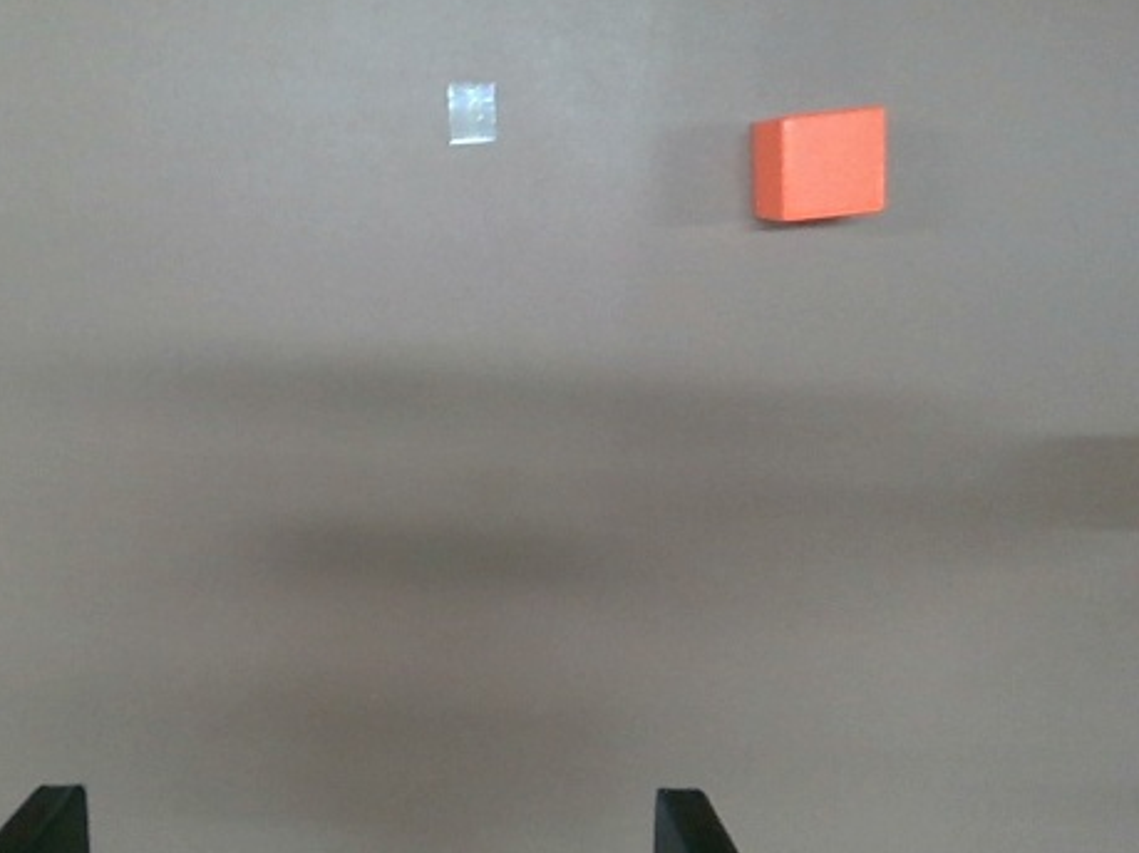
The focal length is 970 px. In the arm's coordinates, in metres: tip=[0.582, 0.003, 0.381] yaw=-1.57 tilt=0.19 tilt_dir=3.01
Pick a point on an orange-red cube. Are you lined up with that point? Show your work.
Orange-red cube: at (815, 162)
Going straight down, the gripper lands at: (433, 366)
Offset right in the picture ≈ 0.188 m
Offset up in the picture ≈ 0.107 m
Picture right, in the arm's axes = (cos(yaw), sin(yaw)) = (cos(-1.57), sin(-1.57)) = (0.001, -1.000)
Picture up, in the arm's axes = (-sin(yaw), cos(yaw)) = (1.000, 0.001)
Move = offset right × picture right + offset up × picture up = 0.188 × (0.001, -1.000) + 0.107 × (1.000, 0.001) = (0.107, -0.188) m
Target = tip + move = (0.582, 0.003) + (0.107, -0.188) = (0.689, -0.185) m
Distance to move = √(0.107² + (-0.188)²) = 0.216 m
Lined up (within 0.02 m)? 0.216 ≥ 0.02, so no
